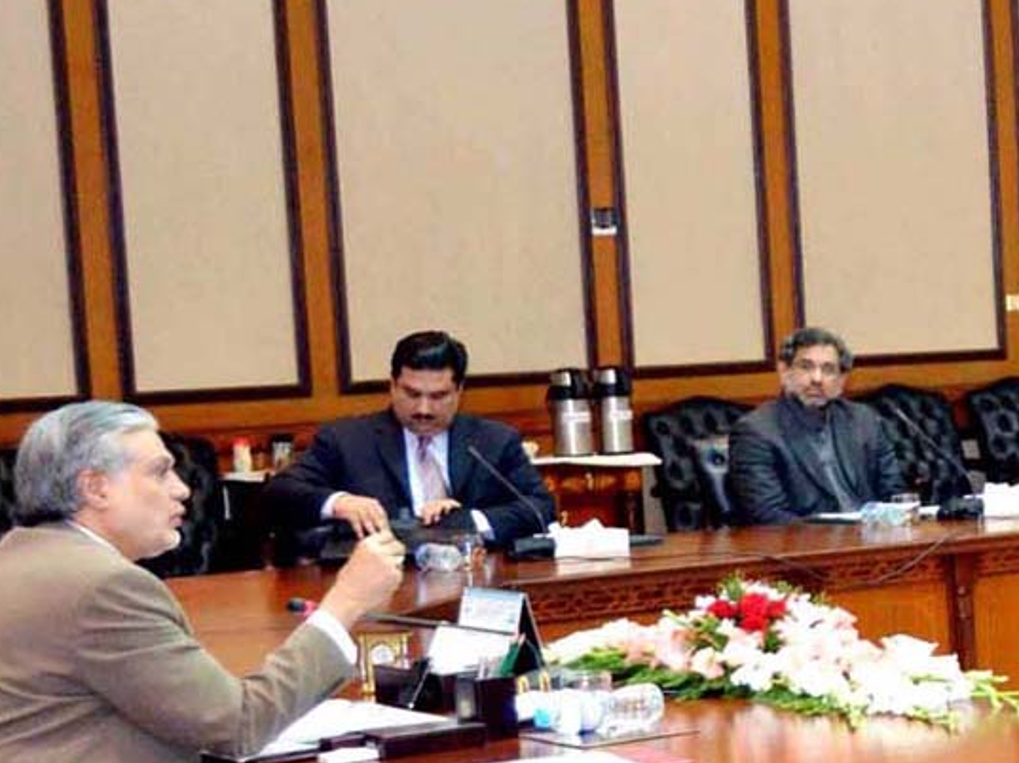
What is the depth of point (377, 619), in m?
4.20
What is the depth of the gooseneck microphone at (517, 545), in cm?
605.1
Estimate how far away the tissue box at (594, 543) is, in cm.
609.4
